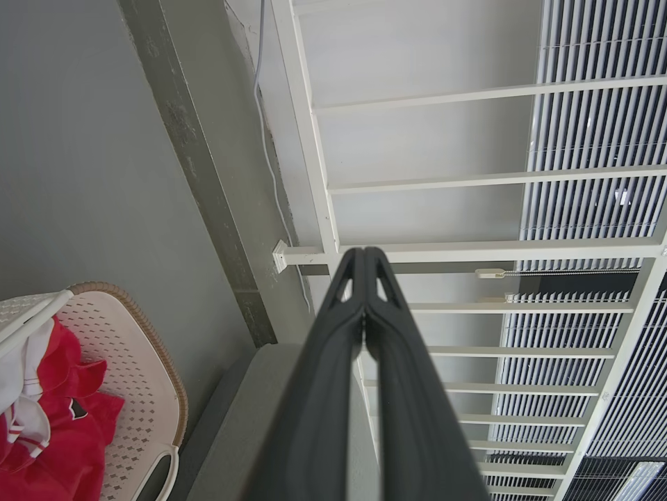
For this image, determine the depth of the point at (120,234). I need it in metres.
0.566 metres
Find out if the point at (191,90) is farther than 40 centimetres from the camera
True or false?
True
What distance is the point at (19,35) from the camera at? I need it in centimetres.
41.3 centimetres
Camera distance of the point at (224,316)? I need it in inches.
33.2 inches
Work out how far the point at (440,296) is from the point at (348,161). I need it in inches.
22.2 inches
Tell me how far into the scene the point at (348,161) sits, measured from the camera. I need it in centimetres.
103.7 centimetres
